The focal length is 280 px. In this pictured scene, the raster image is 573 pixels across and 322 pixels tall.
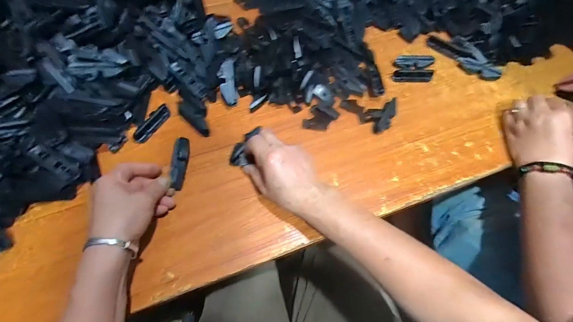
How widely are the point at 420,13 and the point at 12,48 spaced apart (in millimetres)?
667

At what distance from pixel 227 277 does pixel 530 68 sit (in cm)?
64.1

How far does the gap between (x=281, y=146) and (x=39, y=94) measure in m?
0.352

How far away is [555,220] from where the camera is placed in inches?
13.91

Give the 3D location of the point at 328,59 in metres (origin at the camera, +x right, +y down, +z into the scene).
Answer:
(0.074, -0.180, 0.497)

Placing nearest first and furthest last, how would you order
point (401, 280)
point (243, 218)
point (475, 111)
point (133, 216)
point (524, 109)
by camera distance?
point (401, 280), point (133, 216), point (243, 218), point (524, 109), point (475, 111)

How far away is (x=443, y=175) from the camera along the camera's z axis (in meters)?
0.429

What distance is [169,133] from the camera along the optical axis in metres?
0.440

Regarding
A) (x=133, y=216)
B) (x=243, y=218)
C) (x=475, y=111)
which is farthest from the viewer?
(x=475, y=111)

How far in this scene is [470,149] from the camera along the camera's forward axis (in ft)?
1.477

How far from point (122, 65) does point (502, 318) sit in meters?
0.540

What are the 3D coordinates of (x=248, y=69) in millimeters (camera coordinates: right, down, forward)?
(-66, -158, 484)

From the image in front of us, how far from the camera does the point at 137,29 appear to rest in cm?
45.2

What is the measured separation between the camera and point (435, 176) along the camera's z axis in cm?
42.7

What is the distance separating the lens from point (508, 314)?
0.244 metres

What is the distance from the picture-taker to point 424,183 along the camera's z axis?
16.56 inches

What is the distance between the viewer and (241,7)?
0.584 m

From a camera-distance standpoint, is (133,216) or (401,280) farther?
(133,216)

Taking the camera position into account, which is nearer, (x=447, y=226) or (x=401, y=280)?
(x=401, y=280)

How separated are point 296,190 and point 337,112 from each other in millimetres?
189

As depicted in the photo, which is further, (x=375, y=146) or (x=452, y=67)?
(x=452, y=67)

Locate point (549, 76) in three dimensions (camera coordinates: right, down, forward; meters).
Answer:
(0.482, -0.155, 0.516)

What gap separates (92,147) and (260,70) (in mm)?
281
